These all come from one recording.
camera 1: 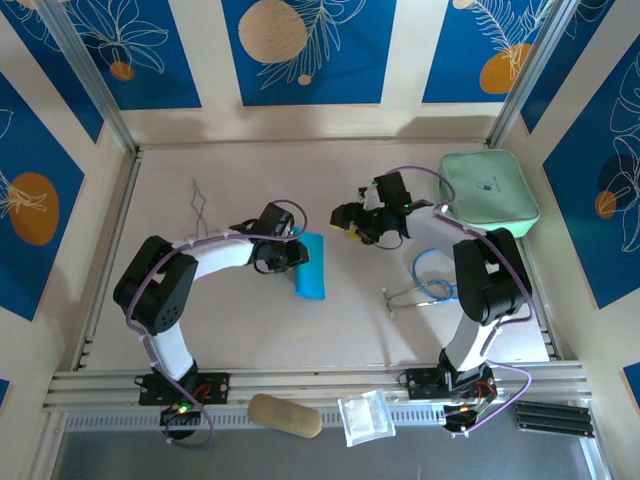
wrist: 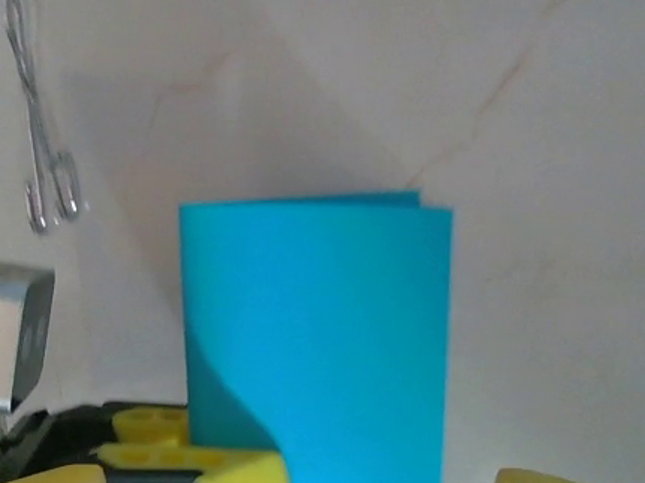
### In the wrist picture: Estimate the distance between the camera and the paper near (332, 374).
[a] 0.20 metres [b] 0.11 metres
[a] 0.20 metres

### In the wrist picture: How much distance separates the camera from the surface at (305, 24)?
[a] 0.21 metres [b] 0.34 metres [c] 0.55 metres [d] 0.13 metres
[a] 0.21 metres

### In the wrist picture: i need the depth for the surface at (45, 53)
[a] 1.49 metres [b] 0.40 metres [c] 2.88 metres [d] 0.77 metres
[b] 0.40 metres

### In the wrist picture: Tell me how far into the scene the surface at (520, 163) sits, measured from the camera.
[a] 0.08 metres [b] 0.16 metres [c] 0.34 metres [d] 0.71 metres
[b] 0.16 metres

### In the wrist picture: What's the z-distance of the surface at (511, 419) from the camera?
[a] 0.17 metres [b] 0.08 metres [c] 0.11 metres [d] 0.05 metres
[a] 0.17 metres

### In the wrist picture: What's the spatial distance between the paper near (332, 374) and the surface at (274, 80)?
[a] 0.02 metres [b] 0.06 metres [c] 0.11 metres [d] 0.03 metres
[c] 0.11 metres

